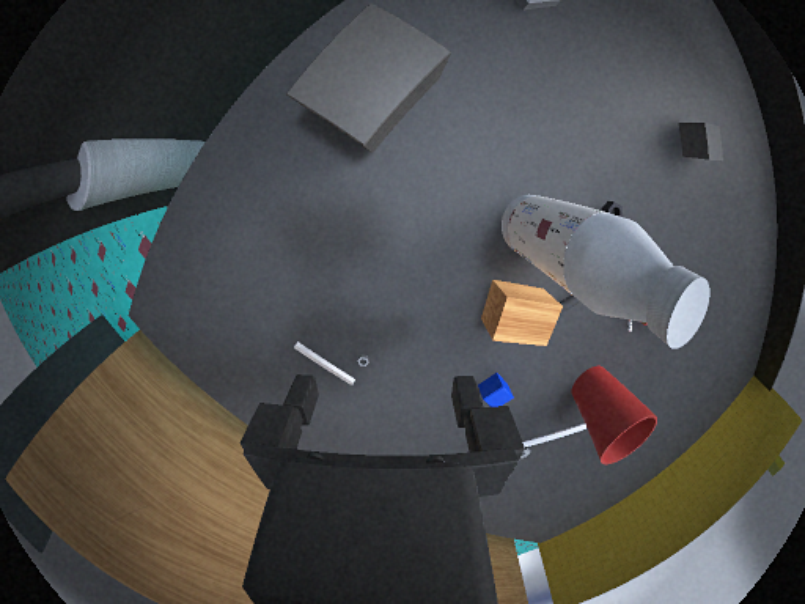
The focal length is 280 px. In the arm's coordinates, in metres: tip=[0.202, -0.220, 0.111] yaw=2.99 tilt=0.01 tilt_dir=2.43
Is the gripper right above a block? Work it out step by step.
Block: at (519, 313)
Spot straight below the gripper: (390, 283)
Gap right in the picture ~ 0.101 m
Gap up in the picture ~ -0.010 m
Picture right, in the arm's axes = (cos(yaw), sin(yaw)) = (cos(2.99), sin(2.99)) = (-0.989, 0.151)
Picture up, in the arm's axes = (-sin(yaw), cos(yaw)) = (-0.151, -0.989)
Move = gap right * picture right + gap up * picture up = 0.101 * (-0.989, 0.151) + (-0.010) * (-0.151, -0.989) = (-0.098, 0.025) m
Target = tip + move = (0.202, -0.220) + (-0.098, 0.025) = (0.104, -0.195) m
Distance to move = sqrt((-0.098)**2 + 0.025**2) = 0.101 m
Lined up (within 0.02 m)? 0.101 >= 0.02, so no
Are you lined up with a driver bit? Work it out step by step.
Driver bit: at (324, 362)
Spot straight below the gripper: (390, 283)
Gap right in the picture ~ -0.064 m
Gap up in the picture ~ -0.078 m
Picture right, in the arm's axes = (cos(yaw), sin(yaw)) = (cos(2.99), sin(2.99)) = (-0.989, 0.151)
Picture up, in the arm's axes = (-sin(yaw), cos(yaw)) = (-0.151, -0.989)
Move = gap right * picture right + gap up * picture up = -0.064 * (-0.989, 0.151) + (-0.078) * (-0.151, -0.989) = (0.075, 0.067) m
Target = tip + move = (0.202, -0.220) + (0.075, 0.067) = (0.277, -0.153) m
Distance to move = sqrt(0.075**2 + 0.067**2) = 0.101 m
Lined up (within 0.02 m)? 0.101 >= 0.02, so no
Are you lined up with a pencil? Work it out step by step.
Pencil: at (554, 434)
Spot straight below the gripper: (390, 283)
Gap right in the picture ~ 0.225 m
Gap up in the picture ~ -0.222 m
Picture right, in the arm's axes = (cos(yaw), sin(yaw)) = (cos(2.99), sin(2.99)) = (-0.989, 0.151)
Picture up, in the arm's axes = (-sin(yaw), cos(yaw)) = (-0.151, -0.989)
Move = gap right * picture right + gap up * picture up = 0.225 * (-0.989, 0.151) + (-0.222) * (-0.151, -0.989) = (-0.189, 0.254) m
Target = tip + move = (0.202, -0.220) + (-0.189, 0.254) = (0.013, 0.034) m
Distance to move = sqrt((-0.189)**2 + 0.254**2) = 0.317 m
Lined up (within 0.02 m)? 0.317 >= 0.02, so no
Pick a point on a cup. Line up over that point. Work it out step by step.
Cup: at (612, 414)
Spot straight below the gripper: (390, 283)
Gap right in the picture ~ 0.222 m
Gap up in the picture ~ -0.107 m
Picture right, in the arm's axes = (cos(yaw), sin(yaw)) = (cos(2.99), sin(2.99)) = (-0.989, 0.151)
Picture up, in the arm's axes = (-sin(yaw), cos(yaw)) = (-0.151, -0.989)
Move = gap right * picture right + gap up * picture up = 0.222 * (-0.989, 0.151) + (-0.107) * (-0.151, -0.989) = (-0.203, 0.139) m
Target = tip + move = (0.202, -0.220) + (-0.203, 0.139) = (-0.001, -0.081) m
Distance to move = sqrt((-0.203)**2 + 0.139**2) = 0.246 m
Already lined up (within 0.02 m)? 0.246 >= 0.02, so no
